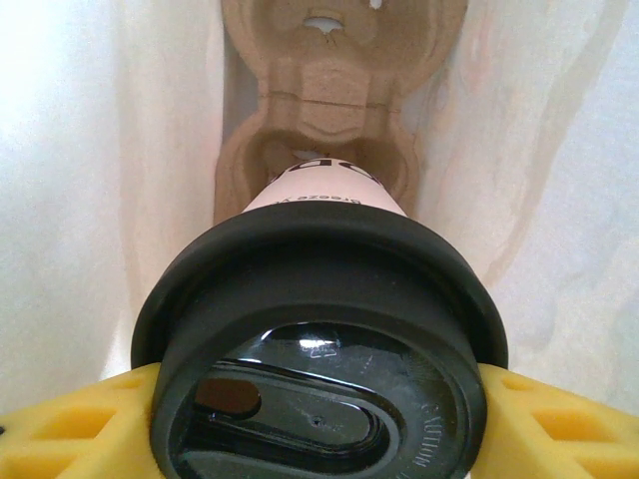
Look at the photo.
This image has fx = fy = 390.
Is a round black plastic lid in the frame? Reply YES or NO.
YES.
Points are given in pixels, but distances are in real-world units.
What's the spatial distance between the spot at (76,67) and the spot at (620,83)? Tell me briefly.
~0.295 m
